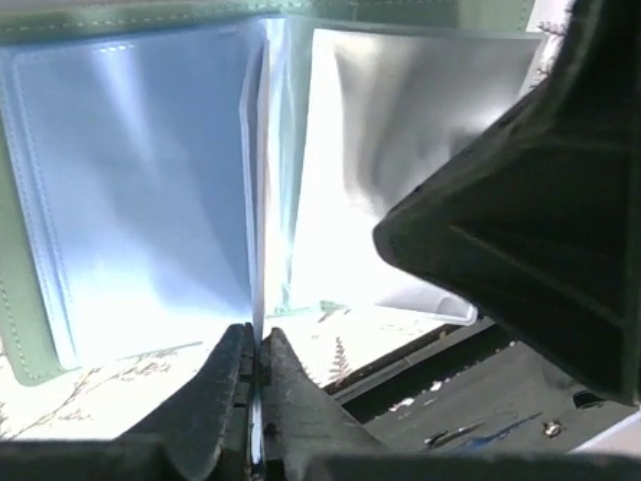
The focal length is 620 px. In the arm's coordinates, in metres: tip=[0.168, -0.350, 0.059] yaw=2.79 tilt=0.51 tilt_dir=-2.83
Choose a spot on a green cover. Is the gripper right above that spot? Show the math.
Green cover: at (480, 7)
Going straight down, the gripper lands at: (196, 248)
Gap right in the image ≈ 0.092 m
Gap up in the image ≈ 0.060 m
Image right, in the arm's axes = (cos(yaw), sin(yaw)) = (cos(2.79), sin(2.79)) = (-0.939, 0.344)
Image up, in the arm's axes = (-sin(yaw), cos(yaw)) = (-0.344, -0.939)
Move = gap right × image right + gap up × image up = 0.092 × (-0.939, 0.344) + 0.060 × (-0.344, -0.939) = (-0.107, -0.025) m
Goal = tip + move = (0.168, -0.350) + (-0.107, -0.025) = (0.061, -0.375) m
Length of the move = √((-0.107)² + (-0.025)²) = 0.110 m
Lined up (within 0.02 m)? 0.110 ≥ 0.02, so no
